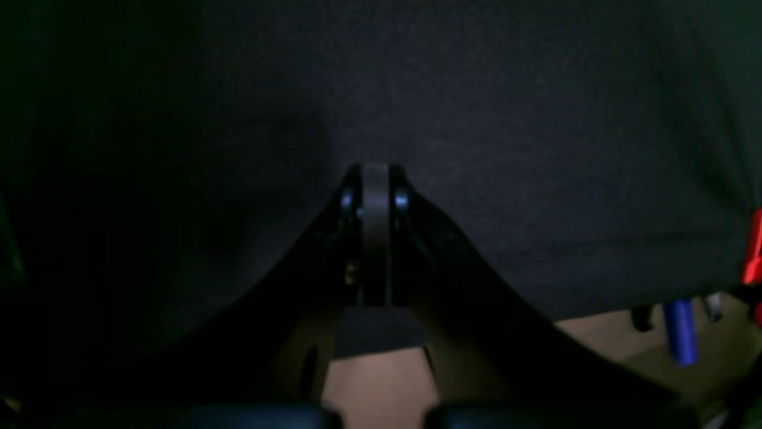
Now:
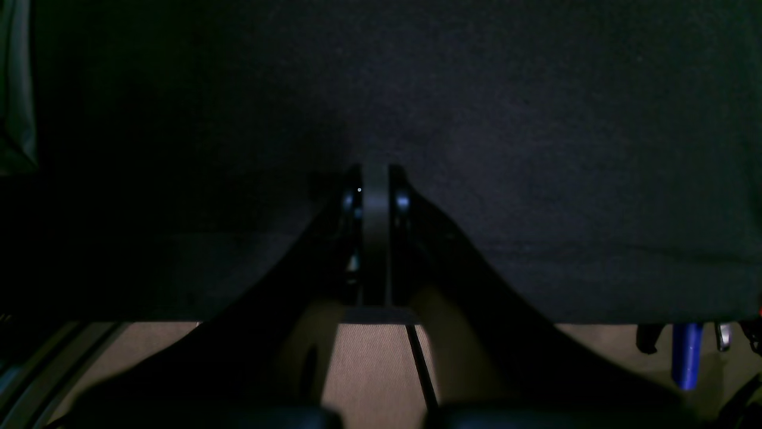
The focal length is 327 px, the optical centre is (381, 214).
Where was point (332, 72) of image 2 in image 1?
[264, 147]
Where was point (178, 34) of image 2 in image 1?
[122, 143]
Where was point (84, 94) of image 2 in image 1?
[51, 209]
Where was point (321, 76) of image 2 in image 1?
[254, 152]
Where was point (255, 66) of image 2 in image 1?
[194, 156]
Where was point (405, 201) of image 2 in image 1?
on the gripper
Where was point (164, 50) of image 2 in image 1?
[112, 159]
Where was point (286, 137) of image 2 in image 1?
[235, 210]
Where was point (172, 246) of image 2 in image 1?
[154, 324]
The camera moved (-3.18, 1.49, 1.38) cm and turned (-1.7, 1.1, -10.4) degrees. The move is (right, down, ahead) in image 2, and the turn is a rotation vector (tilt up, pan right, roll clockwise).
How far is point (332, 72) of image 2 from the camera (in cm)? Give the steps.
Same point in image 1: (264, 147)
Lens distortion: small
Corrected for the turn = (264, 147) rotated by (1.7, -1.1, 10.4) degrees = (271, 115)
Shift in x = 271 − 332 = -61 px
Pixels from centre = 271 − 381 = -110 px
Depth = (focal length × move right − pixels from centre × move ahead) ÷ shift = (327 × (-3.18) − (-110) × 1.38) ÷ (-61) = (-1039.86 − (-151.8)) ÷ (-61) = -888.06 ÷ (-61) = 14.6 cm
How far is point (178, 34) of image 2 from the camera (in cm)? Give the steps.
Same point in image 1: (122, 143)
Lens distortion: small
Corrected for the turn = (122, 143) rotated by (1.7, -1.1, 10.4) degrees = (128, 84)
Shift in x = 128 − 178 = -50 px
Pixels from centre = 128 − 381 = -253 px
Depth = (focal length × move right − pixels from centre × move ahead) ÷ shift = (327 × (-3.18) − (-253) × 1.38) ÷ (-50) = (-1039.86 − (-349.14)) ÷ (-50) = -690.72 ÷ (-50) = 13.8 cm
